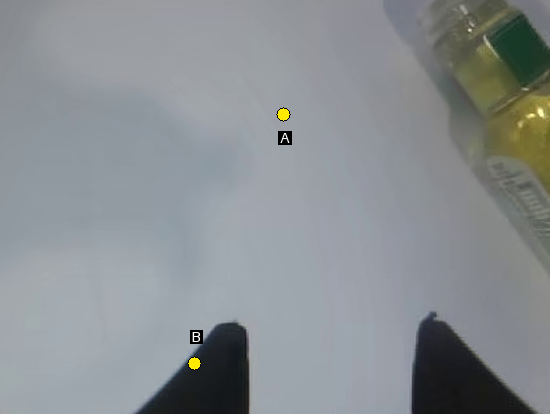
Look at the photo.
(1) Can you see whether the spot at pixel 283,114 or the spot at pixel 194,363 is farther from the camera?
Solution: That's the spot at pixel 283,114.
